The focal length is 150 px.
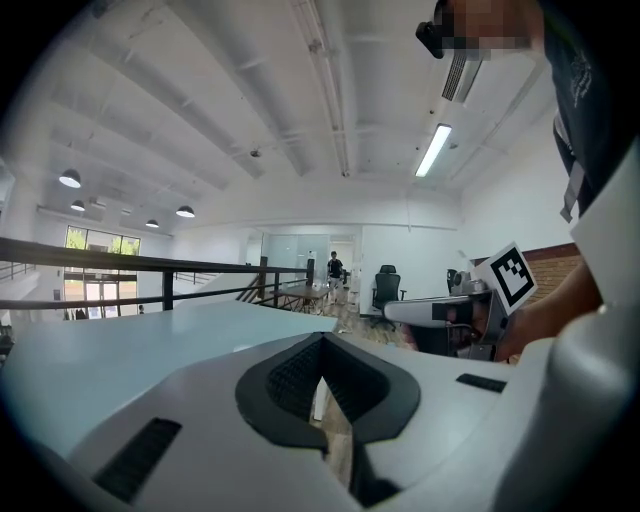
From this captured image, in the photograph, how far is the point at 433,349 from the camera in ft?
0.481

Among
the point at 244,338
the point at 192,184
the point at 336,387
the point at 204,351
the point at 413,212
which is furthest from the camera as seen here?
the point at 192,184

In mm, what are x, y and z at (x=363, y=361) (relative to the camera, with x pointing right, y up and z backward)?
(23, -55, -69)

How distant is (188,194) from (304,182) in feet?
14.208

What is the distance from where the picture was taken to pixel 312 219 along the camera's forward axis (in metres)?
3.791

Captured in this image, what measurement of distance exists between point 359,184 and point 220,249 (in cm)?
464.0

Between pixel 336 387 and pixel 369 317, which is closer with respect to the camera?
pixel 336 387

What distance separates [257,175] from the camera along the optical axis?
4.086 meters

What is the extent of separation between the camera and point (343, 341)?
0.096 m

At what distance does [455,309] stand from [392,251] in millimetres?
3565

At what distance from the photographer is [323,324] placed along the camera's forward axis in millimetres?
780

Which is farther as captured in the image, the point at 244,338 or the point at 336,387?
the point at 244,338

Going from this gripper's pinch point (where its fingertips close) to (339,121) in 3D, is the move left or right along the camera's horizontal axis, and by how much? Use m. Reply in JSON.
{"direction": "right", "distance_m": 0.335}

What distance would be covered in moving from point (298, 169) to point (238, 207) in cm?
225.9

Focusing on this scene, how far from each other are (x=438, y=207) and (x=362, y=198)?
6.366ft

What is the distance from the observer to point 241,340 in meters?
0.517

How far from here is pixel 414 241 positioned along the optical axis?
10.515 ft

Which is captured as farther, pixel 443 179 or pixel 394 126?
pixel 443 179

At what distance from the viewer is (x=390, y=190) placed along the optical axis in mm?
3390

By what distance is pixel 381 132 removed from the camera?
88.13 inches

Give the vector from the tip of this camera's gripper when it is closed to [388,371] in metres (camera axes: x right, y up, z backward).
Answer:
(0.025, -0.001, 0.052)

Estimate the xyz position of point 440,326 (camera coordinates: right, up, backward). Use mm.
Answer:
(130, -74, -129)

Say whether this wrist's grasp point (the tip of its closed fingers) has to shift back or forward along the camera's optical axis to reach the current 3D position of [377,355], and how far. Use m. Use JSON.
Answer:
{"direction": "back", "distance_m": 0.036}

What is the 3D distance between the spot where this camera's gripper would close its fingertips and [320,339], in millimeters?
13

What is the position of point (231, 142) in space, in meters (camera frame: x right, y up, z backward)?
(-2.137, 2.801, -2.840)

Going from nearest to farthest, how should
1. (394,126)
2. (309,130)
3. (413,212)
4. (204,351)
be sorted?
(204,351)
(394,126)
(309,130)
(413,212)

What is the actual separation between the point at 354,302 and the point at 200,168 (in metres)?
5.968
